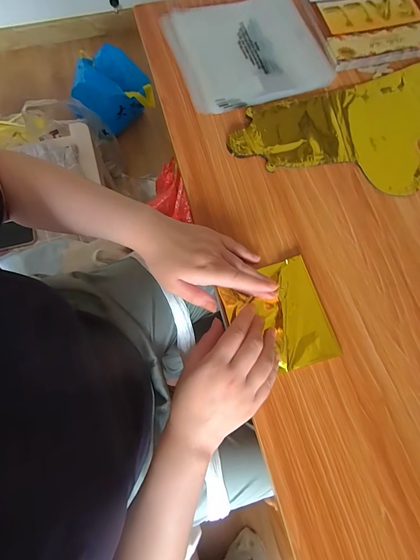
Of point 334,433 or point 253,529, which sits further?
point 253,529

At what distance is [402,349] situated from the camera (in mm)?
339

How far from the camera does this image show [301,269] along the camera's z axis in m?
0.355

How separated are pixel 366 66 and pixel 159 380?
2.081 feet

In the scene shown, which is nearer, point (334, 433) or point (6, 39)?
point (334, 433)

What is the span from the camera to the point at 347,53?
17.02 inches

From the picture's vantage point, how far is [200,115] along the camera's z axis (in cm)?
40.6

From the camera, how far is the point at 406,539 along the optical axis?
0.287 m

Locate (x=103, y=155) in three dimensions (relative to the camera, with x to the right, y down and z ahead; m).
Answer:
(-0.420, -0.494, 1.120)

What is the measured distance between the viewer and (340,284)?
0.355 meters

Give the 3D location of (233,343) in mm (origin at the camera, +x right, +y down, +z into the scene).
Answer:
(25, 65, 296)

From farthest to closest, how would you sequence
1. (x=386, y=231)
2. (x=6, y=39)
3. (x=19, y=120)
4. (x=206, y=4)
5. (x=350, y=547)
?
(x=6, y=39) > (x=19, y=120) > (x=206, y=4) > (x=386, y=231) > (x=350, y=547)

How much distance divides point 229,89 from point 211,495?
0.626 meters

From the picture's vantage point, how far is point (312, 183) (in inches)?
15.03

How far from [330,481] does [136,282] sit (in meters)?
0.420

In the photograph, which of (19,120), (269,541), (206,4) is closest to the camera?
(206,4)

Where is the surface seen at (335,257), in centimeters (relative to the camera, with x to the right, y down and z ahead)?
(16.1, -3.0, 36.3)

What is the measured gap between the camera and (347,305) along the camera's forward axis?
350 mm

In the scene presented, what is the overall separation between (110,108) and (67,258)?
847 mm

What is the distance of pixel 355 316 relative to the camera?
0.347 metres

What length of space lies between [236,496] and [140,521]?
0.241 meters

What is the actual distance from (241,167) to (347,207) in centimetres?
15.3

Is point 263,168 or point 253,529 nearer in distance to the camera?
point 263,168
